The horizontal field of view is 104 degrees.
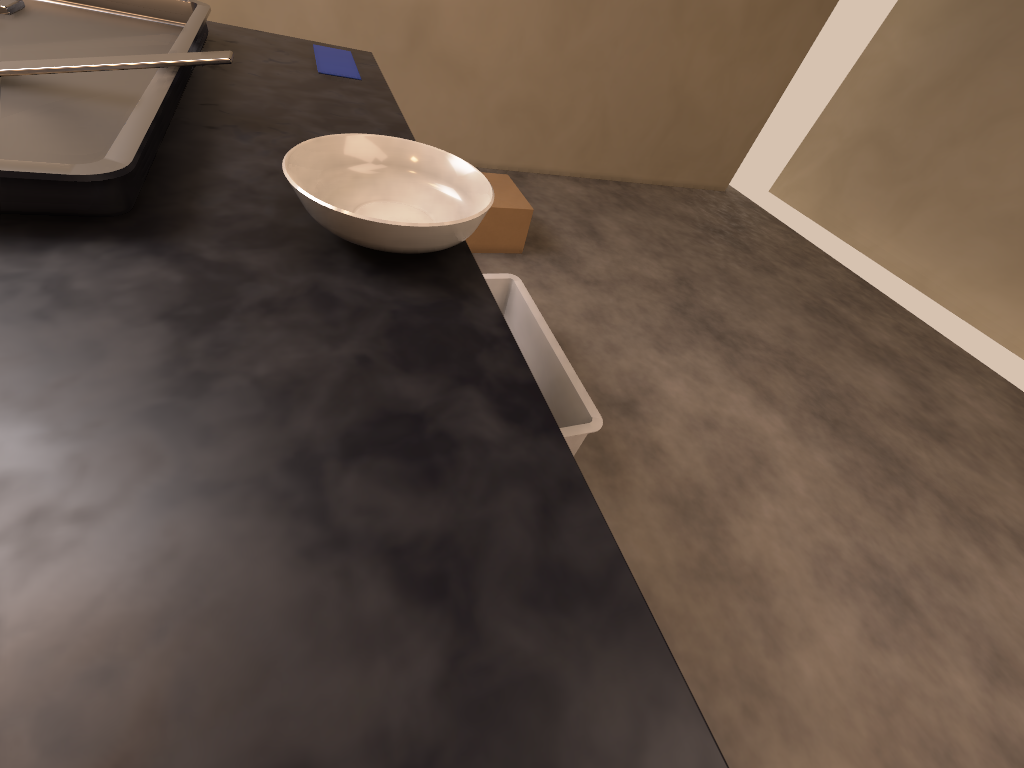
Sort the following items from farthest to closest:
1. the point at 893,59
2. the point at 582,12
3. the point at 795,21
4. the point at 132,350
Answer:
the point at 893,59
the point at 795,21
the point at 582,12
the point at 132,350

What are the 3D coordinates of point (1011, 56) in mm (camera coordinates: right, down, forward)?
(2893, -1897, 2315)

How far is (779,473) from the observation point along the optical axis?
4.388 ft

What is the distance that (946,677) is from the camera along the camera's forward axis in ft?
3.28

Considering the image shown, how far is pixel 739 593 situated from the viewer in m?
1.03

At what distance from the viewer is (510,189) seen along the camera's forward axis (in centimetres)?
185.7

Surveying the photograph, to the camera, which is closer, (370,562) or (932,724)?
(370,562)

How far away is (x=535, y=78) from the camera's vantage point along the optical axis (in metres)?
2.25

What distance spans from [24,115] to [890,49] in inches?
174.98

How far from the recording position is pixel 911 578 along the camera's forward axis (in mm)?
1174

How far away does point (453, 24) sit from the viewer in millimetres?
1960

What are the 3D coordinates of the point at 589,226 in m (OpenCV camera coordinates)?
(0.447, -0.908, 2.303)

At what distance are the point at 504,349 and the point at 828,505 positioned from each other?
150.2cm

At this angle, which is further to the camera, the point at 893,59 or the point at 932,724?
the point at 893,59

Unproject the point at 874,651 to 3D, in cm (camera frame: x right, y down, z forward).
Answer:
(90.9, 67.1, 100.3)

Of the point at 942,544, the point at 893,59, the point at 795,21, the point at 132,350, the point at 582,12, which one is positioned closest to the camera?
the point at 132,350

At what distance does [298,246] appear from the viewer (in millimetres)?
303

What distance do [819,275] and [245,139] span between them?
3.17 m

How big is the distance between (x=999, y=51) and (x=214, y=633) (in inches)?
166.68

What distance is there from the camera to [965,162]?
2.53m

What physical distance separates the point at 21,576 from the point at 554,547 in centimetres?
20.1

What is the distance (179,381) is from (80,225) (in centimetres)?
16.7

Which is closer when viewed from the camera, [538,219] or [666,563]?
[666,563]
